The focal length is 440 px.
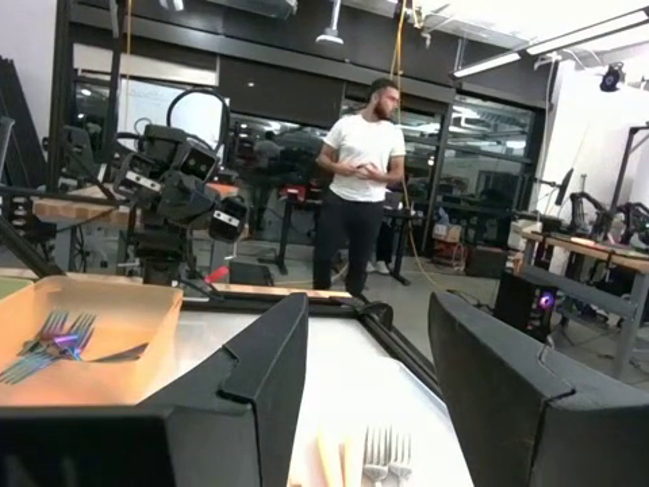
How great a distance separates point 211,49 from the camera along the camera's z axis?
13.887 ft

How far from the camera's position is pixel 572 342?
133.70 inches

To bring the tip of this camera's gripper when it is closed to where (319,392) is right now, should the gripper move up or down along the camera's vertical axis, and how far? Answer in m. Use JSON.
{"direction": "down", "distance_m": 0.165}

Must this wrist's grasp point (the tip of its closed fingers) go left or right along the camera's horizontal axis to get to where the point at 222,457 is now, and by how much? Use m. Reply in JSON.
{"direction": "left", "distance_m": 0.025}

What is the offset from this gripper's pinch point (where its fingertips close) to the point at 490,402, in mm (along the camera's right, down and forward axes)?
(15, 9, -34)

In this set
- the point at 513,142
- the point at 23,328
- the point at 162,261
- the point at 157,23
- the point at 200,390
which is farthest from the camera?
the point at 513,142

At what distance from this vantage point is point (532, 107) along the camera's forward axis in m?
5.146

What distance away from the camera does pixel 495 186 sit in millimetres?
5160

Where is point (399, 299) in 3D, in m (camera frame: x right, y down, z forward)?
(0.692, 0.514, 4.055)

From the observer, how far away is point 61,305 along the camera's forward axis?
2.084 feet

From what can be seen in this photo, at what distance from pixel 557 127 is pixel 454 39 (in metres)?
1.536

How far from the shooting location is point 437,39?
486.9cm

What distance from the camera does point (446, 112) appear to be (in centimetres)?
497.4

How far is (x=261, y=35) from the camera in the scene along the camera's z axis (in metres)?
4.330

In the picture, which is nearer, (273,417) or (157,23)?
(273,417)

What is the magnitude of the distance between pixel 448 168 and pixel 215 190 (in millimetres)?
4753

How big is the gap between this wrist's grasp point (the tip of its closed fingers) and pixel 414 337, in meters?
3.240

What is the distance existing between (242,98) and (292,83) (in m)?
0.527

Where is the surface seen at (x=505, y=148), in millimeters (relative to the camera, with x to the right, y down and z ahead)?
(2134, -1127, 5139)

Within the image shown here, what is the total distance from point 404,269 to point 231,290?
446.7 centimetres

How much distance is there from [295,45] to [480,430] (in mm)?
4798

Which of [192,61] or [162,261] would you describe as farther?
[192,61]

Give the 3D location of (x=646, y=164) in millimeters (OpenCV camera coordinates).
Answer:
(2812, -689, 3733)

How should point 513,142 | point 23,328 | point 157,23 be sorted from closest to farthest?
1. point 23,328
2. point 157,23
3. point 513,142

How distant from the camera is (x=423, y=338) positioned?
3.200m

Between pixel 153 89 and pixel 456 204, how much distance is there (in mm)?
3370

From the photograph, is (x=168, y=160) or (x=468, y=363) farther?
(x=168, y=160)
